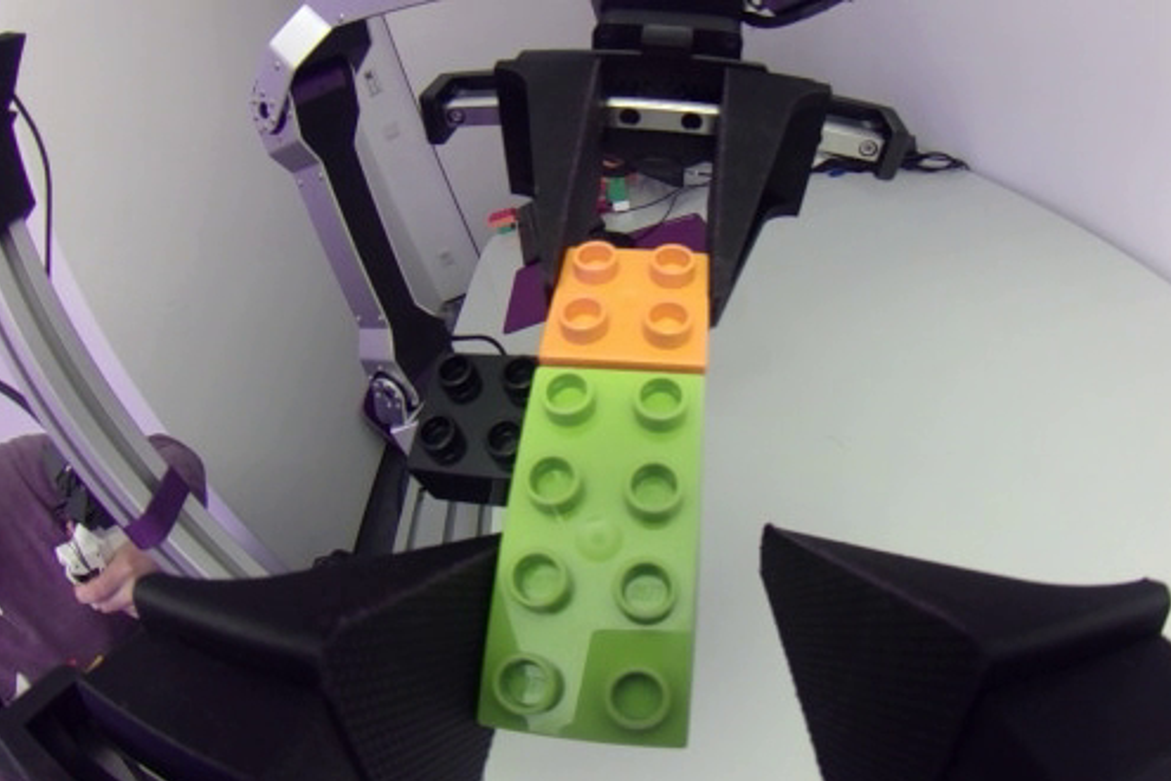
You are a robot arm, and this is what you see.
**Question:** please estimate depth for the orange brick @ (625, 323)
**Answer:** Its depth is about 10.0 cm.

**Question:** would the green brick @ (594, 595) be more than 5.7 cm across
**Answer:** no

**Question:** How far apart, point to point, are the green brick @ (594, 595) and the orange brick @ (625, 323)?
**Answer:** Around 4.9 cm, point to point.

**Question:** I want to know how far the green brick @ (594, 595) is from the camera.
**Answer:** About 8.1 cm from the camera.

